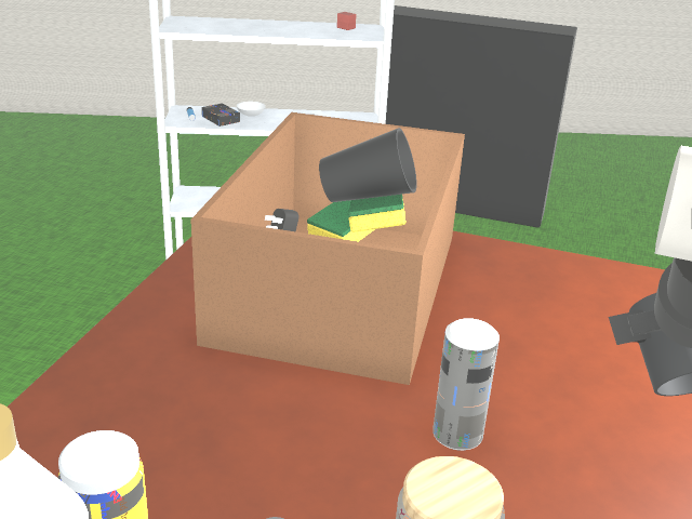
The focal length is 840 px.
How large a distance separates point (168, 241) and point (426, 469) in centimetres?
187.8

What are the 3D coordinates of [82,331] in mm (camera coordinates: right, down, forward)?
(-737, 201, 2341)

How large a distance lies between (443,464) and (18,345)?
1861mm

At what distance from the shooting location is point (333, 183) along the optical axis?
3.541ft

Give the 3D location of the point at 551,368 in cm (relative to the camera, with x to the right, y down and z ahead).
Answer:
(24.7, 13.0, 100.2)

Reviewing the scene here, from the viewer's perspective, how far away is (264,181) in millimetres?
1142

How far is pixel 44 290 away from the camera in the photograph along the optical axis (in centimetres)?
251.9

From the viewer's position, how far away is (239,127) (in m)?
2.310

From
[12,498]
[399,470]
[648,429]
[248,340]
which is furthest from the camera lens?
[248,340]

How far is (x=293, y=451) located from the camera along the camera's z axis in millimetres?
854

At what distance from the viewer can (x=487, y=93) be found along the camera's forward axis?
9.441ft

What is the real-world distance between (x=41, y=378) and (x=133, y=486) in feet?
1.097

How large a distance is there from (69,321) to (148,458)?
1.653 meters

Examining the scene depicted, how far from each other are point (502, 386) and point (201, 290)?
0.365 metres

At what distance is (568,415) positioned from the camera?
36.41 inches

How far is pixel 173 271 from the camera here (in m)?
1.157

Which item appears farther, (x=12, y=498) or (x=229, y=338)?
(x=229, y=338)

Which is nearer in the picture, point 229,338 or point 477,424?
point 477,424

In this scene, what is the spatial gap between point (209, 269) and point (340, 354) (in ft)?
0.584

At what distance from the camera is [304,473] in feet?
2.716

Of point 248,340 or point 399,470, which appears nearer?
point 399,470

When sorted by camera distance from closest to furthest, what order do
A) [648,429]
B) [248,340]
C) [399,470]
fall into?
[399,470]
[648,429]
[248,340]

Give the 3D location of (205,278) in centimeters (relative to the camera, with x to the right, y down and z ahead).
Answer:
(-16.0, 2.2, 95.8)
